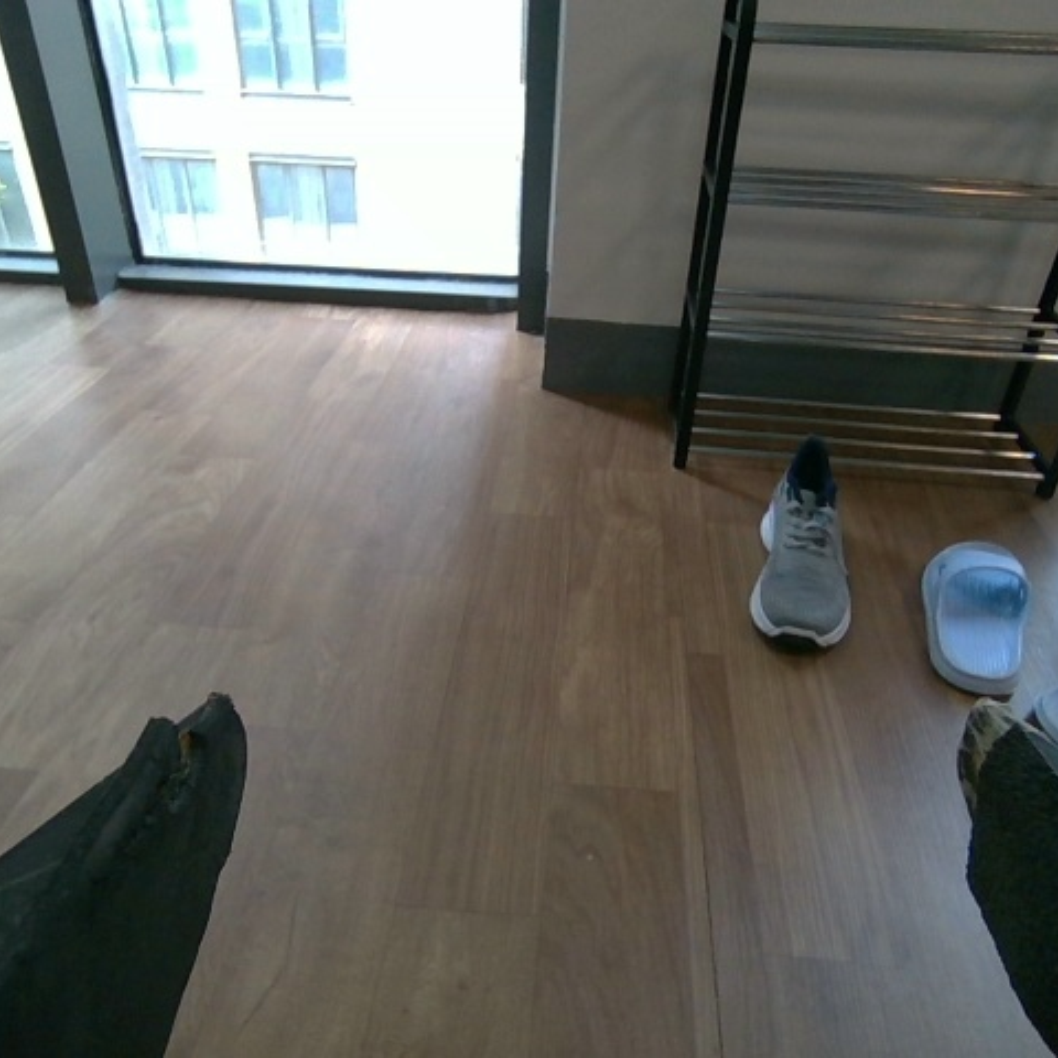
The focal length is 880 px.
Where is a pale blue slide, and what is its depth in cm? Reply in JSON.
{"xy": [977, 616], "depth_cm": 86.0}
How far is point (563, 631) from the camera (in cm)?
88.8
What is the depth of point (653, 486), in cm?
112.5
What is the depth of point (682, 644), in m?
0.87
